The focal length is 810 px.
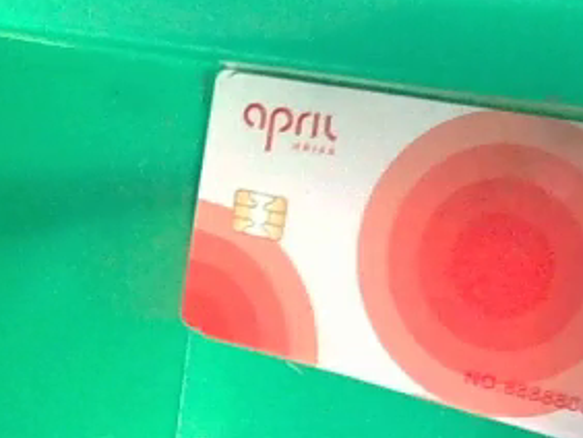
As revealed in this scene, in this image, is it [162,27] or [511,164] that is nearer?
[162,27]

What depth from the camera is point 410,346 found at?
0.152 metres

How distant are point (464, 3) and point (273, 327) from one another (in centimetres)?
10.1

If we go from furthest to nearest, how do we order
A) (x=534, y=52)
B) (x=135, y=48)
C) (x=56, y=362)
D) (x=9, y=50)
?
(x=56, y=362) > (x=9, y=50) > (x=135, y=48) > (x=534, y=52)

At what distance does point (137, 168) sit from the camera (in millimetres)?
148

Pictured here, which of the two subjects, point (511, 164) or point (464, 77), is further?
point (511, 164)

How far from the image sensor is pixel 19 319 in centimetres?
12.7

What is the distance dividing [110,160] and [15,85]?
0.086 ft

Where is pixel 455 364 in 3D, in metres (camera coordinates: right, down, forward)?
(0.030, 0.027, 0.149)

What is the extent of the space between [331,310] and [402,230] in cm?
2.2

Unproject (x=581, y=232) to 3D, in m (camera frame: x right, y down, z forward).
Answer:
(0.050, 0.002, 0.137)

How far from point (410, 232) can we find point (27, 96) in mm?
71

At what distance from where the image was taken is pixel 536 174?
0.140 metres

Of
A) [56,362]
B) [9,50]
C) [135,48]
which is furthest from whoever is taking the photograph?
[56,362]

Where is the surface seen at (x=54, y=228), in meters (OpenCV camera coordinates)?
(-0.038, 0.001, 0.131)

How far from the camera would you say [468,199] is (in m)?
0.145

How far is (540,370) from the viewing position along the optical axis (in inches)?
5.62

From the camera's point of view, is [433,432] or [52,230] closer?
[52,230]

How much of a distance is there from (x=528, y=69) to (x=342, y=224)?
85mm

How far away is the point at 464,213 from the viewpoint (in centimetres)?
14.6

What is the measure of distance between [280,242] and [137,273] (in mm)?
28

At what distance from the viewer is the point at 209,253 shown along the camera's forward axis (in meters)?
0.167

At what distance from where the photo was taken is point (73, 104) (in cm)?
12.9
